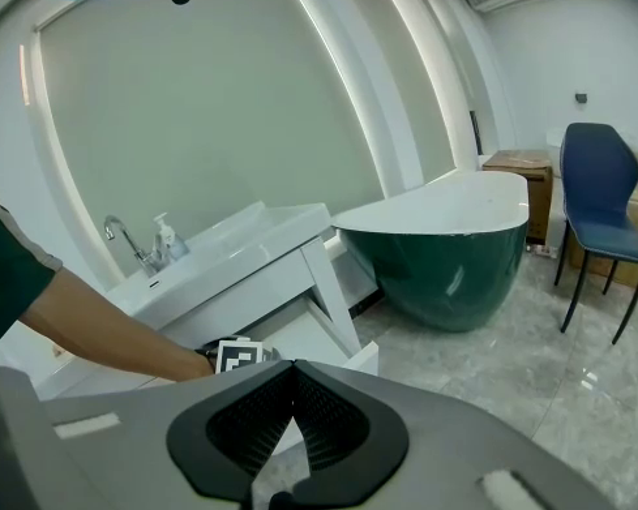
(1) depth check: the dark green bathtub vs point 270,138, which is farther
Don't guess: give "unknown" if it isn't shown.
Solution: Point 270,138
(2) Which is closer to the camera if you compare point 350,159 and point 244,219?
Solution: Point 244,219
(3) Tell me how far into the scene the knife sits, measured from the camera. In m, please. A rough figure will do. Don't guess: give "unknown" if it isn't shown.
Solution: unknown
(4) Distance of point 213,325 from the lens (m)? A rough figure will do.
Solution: ~0.33m
